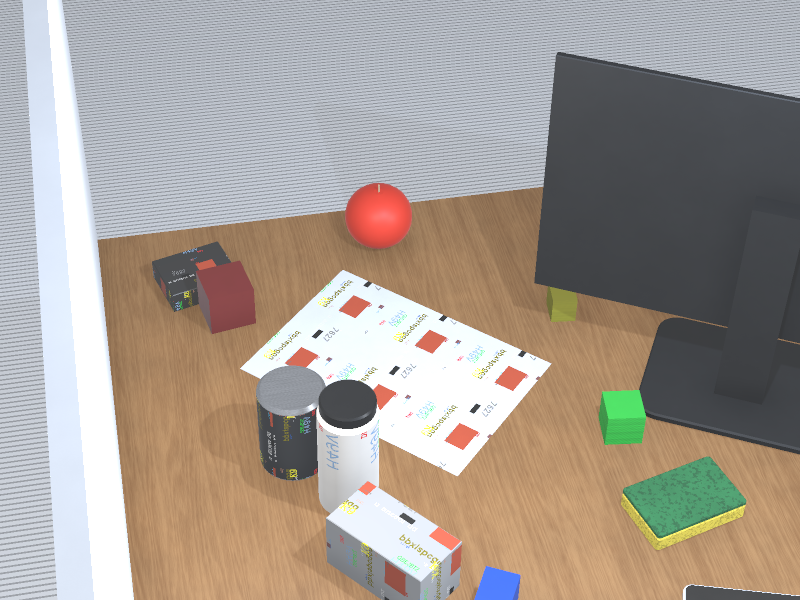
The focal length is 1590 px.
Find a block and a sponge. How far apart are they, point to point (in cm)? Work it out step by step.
Block: at (622, 417), depth ≈ 174.2 cm
Sponge: at (683, 502), depth ≈ 167.4 cm
Difference across the image ≈ 10.1 cm
Depth difference = 174.2 - 167.4 = 6.8 cm
Distance = sqrt(difference across the image^2 + depth difference^2) = sqrt(10.1^2 + 6.8^2) = 12.2 cm
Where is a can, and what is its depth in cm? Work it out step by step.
Pixel: (289, 421)
Edge pixels: (282, 479), (292, 366)
Apparent size = sqrt((292 - 282)^2 + (479 - 366)^2) = 113 px
Physical size ≈ 12.6 cm
Distance = focal length * physical size / apparent size = 1590 * 12.6 / 113 = 177.3 cm
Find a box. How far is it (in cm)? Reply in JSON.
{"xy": [183, 273], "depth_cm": 192.9}
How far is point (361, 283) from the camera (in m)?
1.961
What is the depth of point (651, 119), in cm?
163.3
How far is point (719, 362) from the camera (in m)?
1.853
